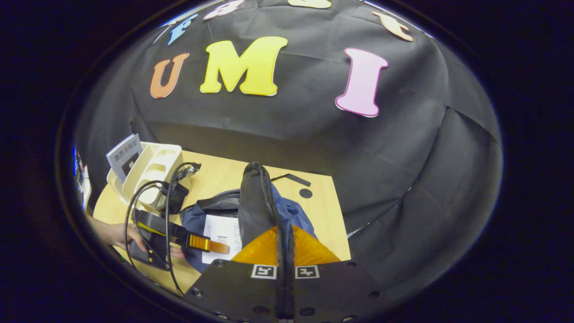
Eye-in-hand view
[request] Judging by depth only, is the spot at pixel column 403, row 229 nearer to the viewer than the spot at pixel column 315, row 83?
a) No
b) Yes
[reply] a) No
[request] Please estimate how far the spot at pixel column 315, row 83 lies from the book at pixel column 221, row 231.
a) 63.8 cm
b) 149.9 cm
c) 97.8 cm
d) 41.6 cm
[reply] a) 63.8 cm
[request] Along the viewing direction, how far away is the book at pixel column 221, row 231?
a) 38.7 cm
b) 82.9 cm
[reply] a) 38.7 cm
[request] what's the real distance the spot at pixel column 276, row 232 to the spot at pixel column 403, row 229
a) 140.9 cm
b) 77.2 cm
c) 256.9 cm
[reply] b) 77.2 cm
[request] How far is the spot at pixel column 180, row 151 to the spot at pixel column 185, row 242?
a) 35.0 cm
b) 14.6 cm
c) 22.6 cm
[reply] a) 35.0 cm
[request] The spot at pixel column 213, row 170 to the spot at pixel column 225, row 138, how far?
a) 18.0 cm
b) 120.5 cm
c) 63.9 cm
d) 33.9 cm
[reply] a) 18.0 cm
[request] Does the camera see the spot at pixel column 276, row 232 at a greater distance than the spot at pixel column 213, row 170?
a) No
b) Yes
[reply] a) No
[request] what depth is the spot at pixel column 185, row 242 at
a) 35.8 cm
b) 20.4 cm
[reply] b) 20.4 cm
